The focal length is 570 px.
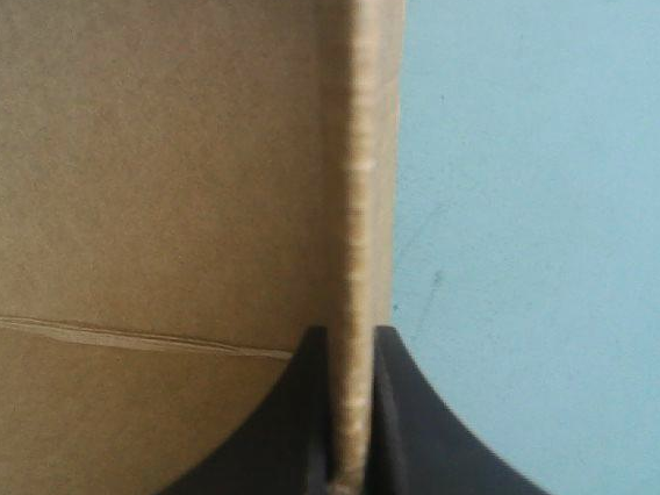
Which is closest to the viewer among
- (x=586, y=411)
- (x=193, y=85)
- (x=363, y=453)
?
(x=363, y=453)

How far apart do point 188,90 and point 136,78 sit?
0.053 feet

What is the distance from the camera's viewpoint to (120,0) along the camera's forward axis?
165mm

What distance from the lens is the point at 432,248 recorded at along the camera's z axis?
42.3 centimetres

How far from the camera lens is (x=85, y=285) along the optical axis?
0.643 ft

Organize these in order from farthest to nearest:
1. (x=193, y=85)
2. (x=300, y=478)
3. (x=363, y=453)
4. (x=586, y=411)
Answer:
(x=586, y=411)
(x=193, y=85)
(x=363, y=453)
(x=300, y=478)

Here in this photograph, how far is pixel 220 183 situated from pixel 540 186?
32.7 centimetres

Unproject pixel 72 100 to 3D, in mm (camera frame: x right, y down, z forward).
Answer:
(-78, -45, 177)

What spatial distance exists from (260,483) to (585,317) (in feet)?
1.311

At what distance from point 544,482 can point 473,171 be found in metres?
0.222

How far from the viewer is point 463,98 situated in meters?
0.452

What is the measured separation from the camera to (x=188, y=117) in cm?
17.3

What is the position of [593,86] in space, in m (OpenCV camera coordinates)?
(0.215, -0.131, 0.460)

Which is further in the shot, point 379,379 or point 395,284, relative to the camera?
point 395,284

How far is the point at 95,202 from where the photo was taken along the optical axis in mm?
186

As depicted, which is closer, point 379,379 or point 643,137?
point 379,379

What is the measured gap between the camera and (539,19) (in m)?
0.472

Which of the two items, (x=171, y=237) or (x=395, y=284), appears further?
(x=395, y=284)

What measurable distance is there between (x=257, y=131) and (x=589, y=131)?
366mm

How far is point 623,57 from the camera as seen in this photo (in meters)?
0.468

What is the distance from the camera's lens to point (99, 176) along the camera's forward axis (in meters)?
0.183

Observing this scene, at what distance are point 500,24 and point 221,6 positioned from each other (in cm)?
37.1

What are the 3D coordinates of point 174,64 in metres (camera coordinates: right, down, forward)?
(-0.046, -0.054, 0.169)
